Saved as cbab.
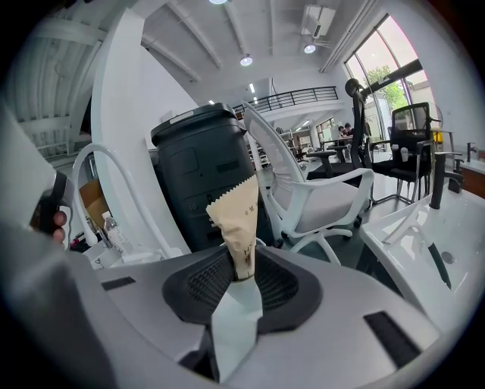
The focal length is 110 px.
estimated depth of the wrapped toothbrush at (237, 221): 0.09 m.
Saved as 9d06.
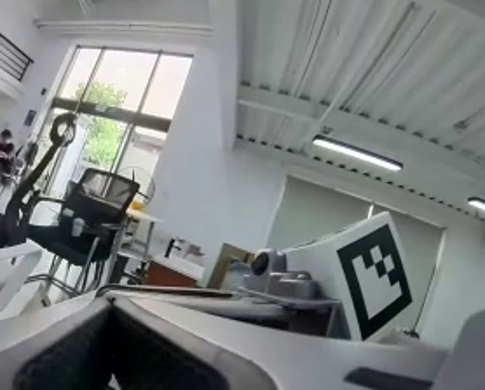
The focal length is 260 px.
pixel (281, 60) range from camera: 2.53 m.
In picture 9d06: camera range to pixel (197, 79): 4.71 m.
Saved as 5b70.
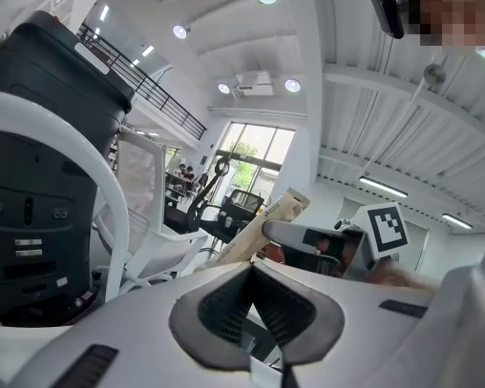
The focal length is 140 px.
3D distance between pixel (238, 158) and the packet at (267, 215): 5.45 m.
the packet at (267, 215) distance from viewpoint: 0.20 m.
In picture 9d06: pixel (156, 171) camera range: 4.45 m.
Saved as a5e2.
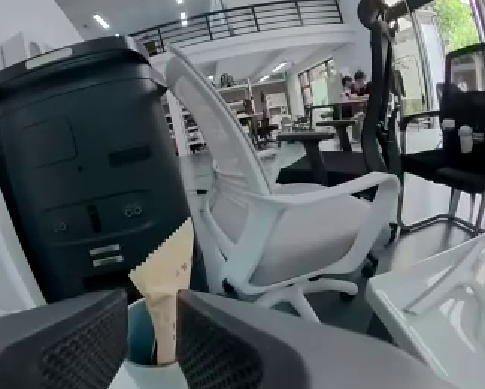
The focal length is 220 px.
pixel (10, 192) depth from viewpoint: 0.43 m.
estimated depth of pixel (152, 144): 0.57 m.
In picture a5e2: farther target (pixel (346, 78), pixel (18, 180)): Pixel (346, 78).
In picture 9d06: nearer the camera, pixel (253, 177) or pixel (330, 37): Pixel (330, 37).
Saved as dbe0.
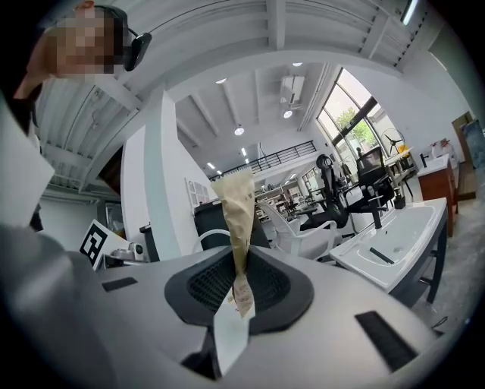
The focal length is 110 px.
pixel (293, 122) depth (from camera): 5.68 m.
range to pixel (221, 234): 0.86 m.
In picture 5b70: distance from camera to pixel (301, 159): 4.37 m.
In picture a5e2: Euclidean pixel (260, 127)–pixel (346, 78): 1.78 m.
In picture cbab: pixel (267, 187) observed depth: 2.37 m.
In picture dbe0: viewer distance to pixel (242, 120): 5.19 m.
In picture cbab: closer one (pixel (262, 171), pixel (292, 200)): Pixel (292, 200).
